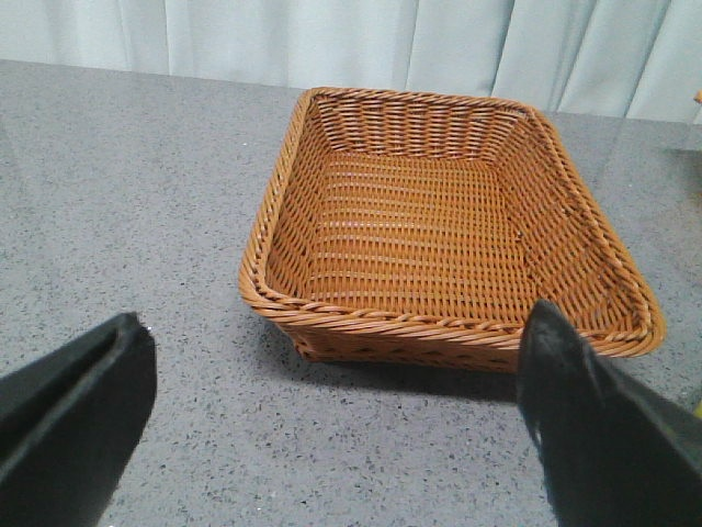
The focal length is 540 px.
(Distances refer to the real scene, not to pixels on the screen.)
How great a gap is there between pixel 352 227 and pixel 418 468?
208 mm

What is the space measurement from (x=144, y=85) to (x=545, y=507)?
2.088 feet

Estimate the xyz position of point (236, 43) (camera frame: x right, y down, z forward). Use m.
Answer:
(-0.150, -0.255, 0.704)

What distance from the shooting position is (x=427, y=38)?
0.696m

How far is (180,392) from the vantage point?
1.032 feet

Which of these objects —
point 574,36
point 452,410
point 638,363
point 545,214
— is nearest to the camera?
point 452,410

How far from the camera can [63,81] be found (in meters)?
0.672

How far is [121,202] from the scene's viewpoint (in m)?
0.468

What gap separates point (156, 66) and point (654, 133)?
653 millimetres

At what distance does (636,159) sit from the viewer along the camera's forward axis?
626mm

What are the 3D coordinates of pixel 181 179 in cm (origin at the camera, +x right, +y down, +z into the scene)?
(-16.0, -5.6, 50.7)

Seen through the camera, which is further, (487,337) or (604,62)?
(604,62)

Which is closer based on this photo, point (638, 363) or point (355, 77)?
point (638, 363)

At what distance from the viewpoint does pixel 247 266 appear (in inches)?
12.15

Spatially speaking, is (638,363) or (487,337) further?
(638,363)

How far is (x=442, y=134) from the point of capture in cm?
55.4

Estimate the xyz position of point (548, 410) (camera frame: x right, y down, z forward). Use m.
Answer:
(0.034, 0.029, 0.094)

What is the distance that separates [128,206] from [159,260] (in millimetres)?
83

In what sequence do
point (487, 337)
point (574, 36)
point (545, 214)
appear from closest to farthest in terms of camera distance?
point (487, 337)
point (545, 214)
point (574, 36)

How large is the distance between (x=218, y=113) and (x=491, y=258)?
1.232ft

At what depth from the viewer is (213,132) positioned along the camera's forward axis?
1.946 ft

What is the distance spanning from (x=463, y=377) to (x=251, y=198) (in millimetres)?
253

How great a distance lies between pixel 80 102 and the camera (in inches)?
24.63
